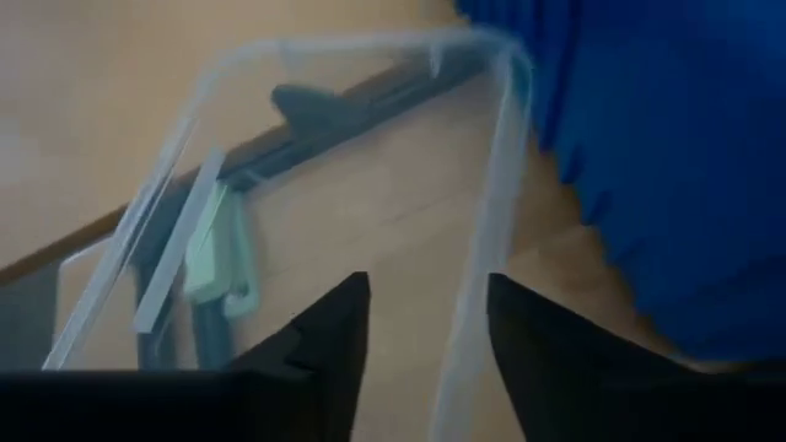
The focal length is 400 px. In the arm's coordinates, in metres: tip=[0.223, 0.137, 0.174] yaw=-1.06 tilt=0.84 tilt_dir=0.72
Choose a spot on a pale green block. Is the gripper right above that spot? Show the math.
Pale green block: pixel (221, 251)
Spot straight below the gripper: (473, 372)
Error right in the image ≈ -0.200 m
Error up in the image ≈ 0.098 m
Image right, in the arm's axes = (cos(yaw), sin(yaw)) = (cos(-1.06), sin(-1.06)) = (0.489, -0.872)
Image up, in the arm's axes = (-sin(yaw), cos(yaw)) = (0.872, 0.489)
Move = error right × image right + error up × image up = -0.200 × (0.489, -0.872) + 0.098 × (0.872, 0.489) = (-0.012, 0.222) m
Target = tip + move = (0.223, 0.137) + (-0.012, 0.222) = (0.211, 0.359) m
Length of the move = √((-0.012)² + 0.222²) = 0.222 m
Lined up (within 0.02 m)? 0.222 ≥ 0.02, so no
